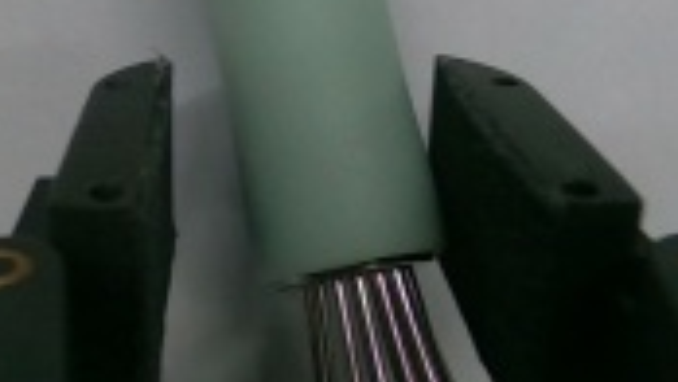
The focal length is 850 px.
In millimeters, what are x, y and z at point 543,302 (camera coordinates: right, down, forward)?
(17, 9, 77)

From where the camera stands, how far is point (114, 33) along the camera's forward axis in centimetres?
11.2

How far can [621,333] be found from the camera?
0.077 metres

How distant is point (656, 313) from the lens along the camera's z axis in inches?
2.82

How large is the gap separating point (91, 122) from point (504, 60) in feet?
0.215

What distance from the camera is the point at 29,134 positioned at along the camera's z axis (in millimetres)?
109

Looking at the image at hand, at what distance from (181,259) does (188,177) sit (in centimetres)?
1.1

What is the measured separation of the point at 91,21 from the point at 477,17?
0.180 feet

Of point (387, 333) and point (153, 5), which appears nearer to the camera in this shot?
point (387, 333)

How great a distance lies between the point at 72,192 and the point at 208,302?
0.041 meters

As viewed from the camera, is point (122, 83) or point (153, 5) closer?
point (122, 83)

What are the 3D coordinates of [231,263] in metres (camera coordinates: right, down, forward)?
(-0.014, 0.009, 0.109)

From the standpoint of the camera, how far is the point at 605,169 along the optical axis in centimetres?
7.7

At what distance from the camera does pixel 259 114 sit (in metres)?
0.087

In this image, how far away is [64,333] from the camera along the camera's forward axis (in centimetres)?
6.2

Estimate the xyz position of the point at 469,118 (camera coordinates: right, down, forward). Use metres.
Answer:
(0.013, -0.007, 0.086)

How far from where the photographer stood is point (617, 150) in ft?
0.411

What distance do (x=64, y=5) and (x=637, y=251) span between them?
7.8 centimetres

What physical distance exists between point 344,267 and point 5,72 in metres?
0.056

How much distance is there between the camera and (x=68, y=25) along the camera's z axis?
0.365 ft
